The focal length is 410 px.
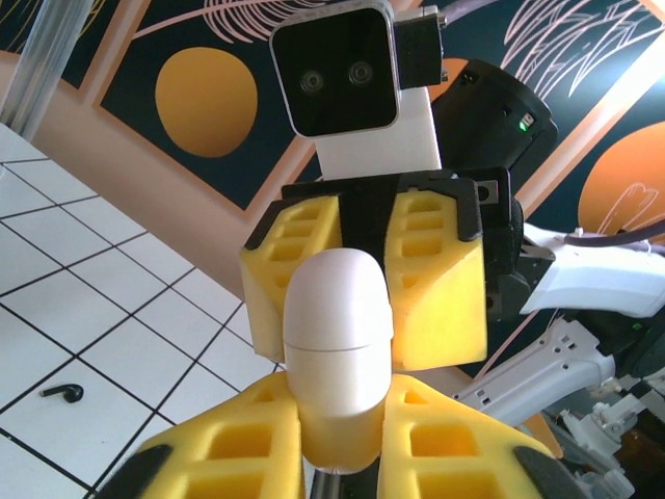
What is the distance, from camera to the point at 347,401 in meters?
0.075

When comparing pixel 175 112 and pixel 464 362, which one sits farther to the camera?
pixel 175 112

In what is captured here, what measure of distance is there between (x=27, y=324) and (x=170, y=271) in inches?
9.49

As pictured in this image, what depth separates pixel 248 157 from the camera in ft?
2.324

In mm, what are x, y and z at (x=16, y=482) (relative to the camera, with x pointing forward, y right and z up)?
(309, -238, -175)

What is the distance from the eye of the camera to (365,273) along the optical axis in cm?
7.9

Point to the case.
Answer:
[338, 333]

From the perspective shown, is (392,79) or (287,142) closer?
(392,79)

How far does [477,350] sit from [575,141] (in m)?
0.669

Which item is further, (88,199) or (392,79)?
(88,199)

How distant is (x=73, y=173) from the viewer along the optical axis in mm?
742

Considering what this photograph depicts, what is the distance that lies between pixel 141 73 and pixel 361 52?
672 millimetres

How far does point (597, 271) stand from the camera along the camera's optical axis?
31.8cm

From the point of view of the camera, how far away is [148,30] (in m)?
0.663

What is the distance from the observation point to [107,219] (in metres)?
0.646

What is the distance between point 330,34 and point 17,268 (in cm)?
48.9

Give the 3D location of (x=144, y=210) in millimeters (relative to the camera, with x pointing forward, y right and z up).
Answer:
(749, -340, 76)

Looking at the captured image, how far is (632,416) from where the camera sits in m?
1.143
